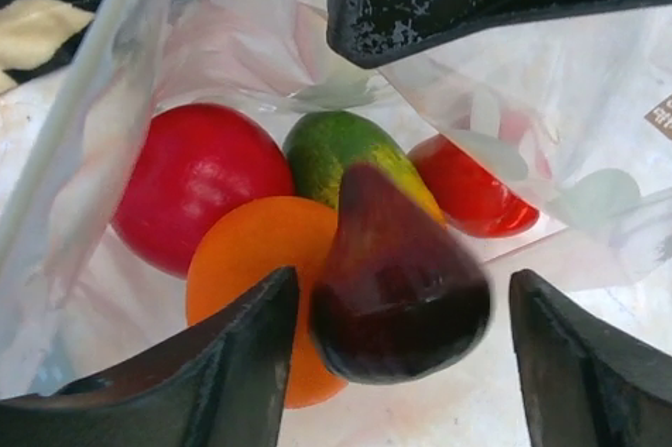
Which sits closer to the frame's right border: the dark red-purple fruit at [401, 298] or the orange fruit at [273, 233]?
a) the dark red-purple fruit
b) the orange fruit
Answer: a
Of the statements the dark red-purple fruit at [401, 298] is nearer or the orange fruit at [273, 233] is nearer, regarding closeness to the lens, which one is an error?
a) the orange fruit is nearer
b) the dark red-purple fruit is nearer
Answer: a
